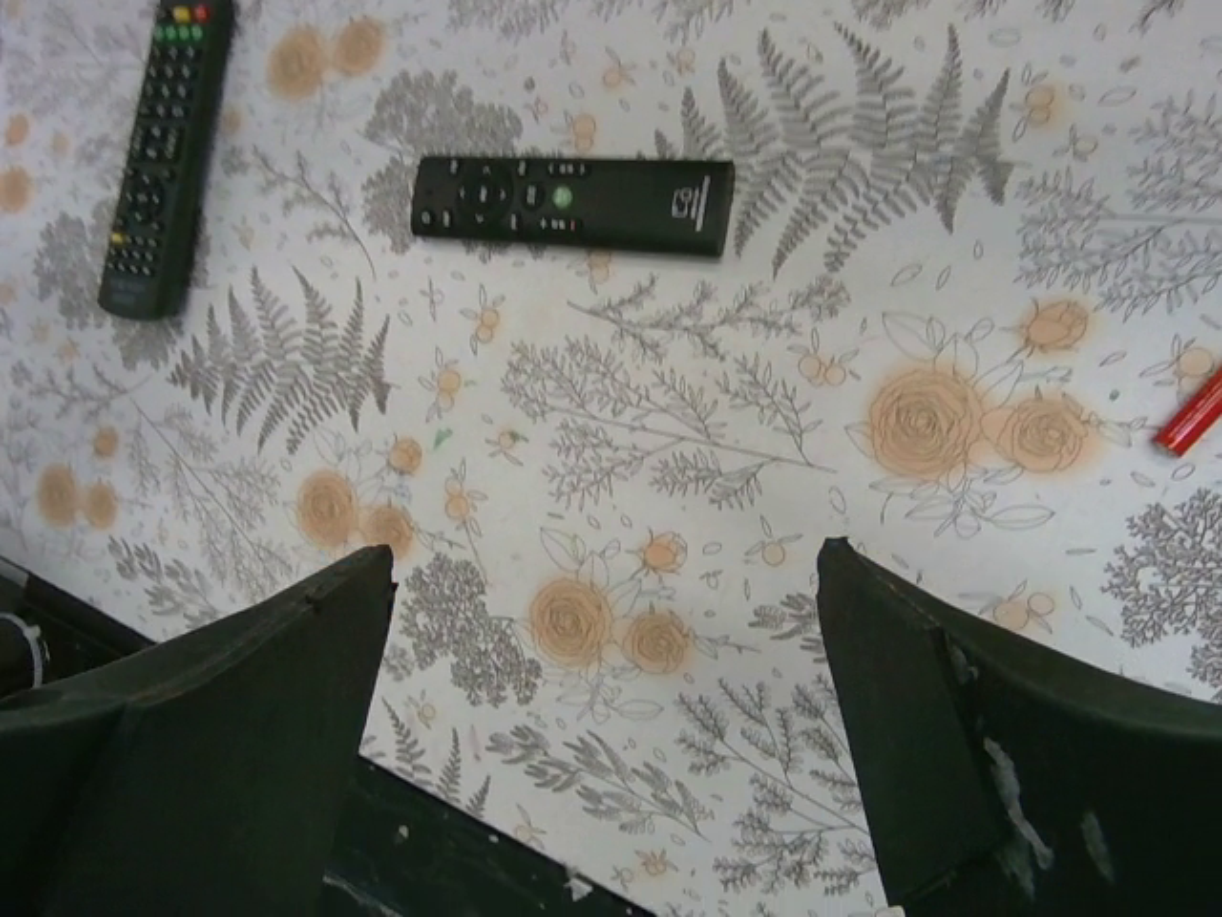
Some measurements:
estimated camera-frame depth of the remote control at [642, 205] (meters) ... 0.311
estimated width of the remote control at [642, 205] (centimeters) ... 3.5
